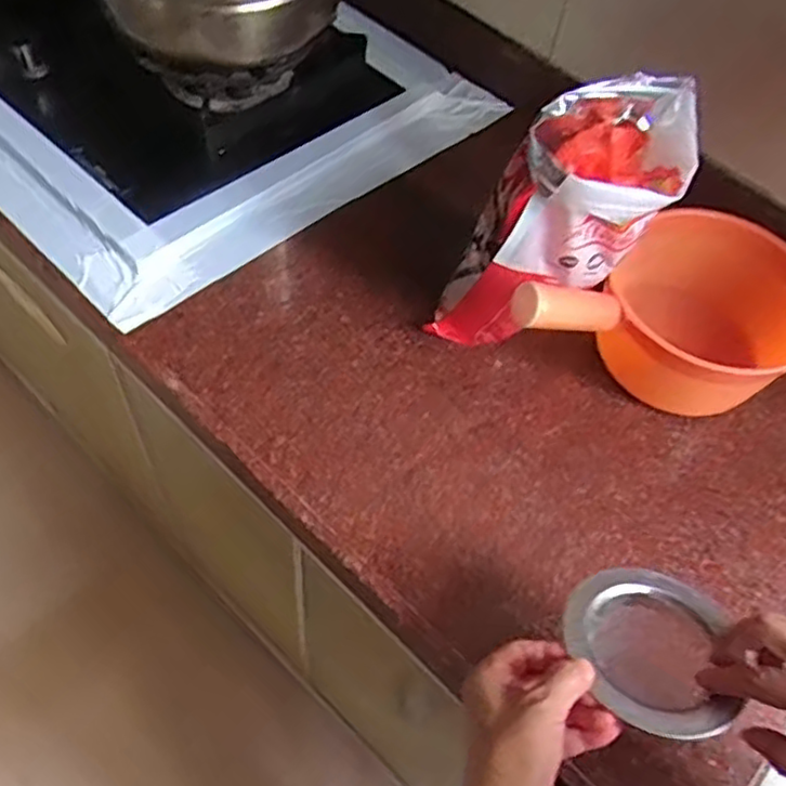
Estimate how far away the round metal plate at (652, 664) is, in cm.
44.2
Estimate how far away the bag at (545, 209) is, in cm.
63.3
